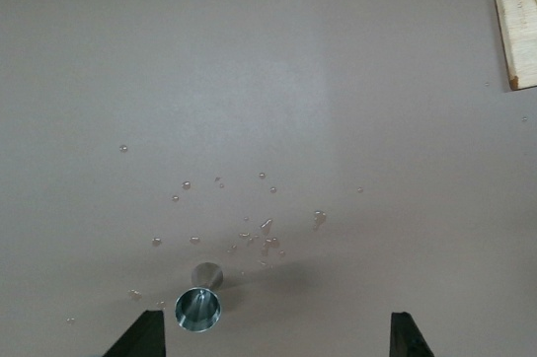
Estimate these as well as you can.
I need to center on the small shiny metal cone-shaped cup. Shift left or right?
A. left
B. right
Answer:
A
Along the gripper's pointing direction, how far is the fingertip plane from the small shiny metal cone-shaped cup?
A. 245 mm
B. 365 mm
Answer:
A
